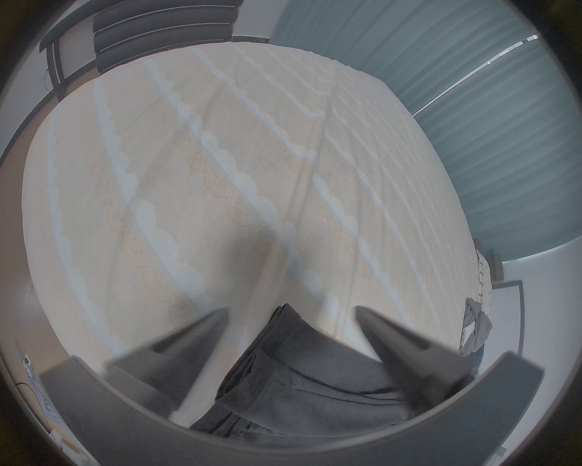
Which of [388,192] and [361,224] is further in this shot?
[388,192]

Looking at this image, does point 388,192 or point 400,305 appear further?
point 388,192

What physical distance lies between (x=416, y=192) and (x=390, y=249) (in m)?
0.21

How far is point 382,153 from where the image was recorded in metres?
0.26

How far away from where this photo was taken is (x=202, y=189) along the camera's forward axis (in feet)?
0.36

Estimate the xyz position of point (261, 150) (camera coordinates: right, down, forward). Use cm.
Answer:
(-2.8, -8.1, 14.2)

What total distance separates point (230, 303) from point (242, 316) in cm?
1.3

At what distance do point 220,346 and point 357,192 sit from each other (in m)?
0.21

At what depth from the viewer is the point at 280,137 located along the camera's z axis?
158 mm

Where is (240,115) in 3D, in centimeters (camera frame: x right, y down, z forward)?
(-5.4, -12.9, 14.4)

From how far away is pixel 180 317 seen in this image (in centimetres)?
8.3

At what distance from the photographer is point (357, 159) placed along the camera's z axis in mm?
210

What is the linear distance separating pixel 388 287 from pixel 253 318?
17.0 cm

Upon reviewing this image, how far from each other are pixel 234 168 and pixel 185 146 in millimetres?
49

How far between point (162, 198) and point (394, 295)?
0.888 feet

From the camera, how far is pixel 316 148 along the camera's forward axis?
6.90 inches

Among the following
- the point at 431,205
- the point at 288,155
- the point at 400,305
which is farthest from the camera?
the point at 431,205

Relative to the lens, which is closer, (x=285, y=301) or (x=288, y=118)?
(x=285, y=301)

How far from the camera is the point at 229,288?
4.02 inches

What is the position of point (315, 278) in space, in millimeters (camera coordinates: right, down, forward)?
(22, 40, 134)

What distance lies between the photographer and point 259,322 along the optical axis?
0.10m

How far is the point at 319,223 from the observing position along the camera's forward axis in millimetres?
150

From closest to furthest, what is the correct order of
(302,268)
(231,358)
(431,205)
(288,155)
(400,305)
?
(231,358) < (302,268) < (288,155) < (400,305) < (431,205)
